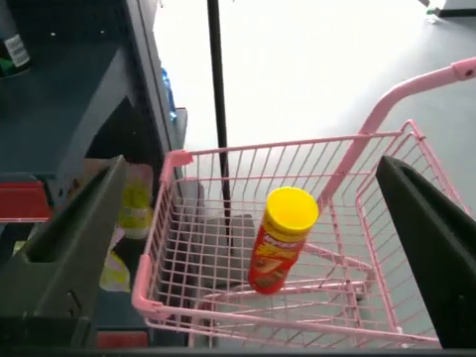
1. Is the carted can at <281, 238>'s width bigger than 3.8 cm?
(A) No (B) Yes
B
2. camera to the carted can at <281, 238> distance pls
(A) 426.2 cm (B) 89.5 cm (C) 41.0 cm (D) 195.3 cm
C
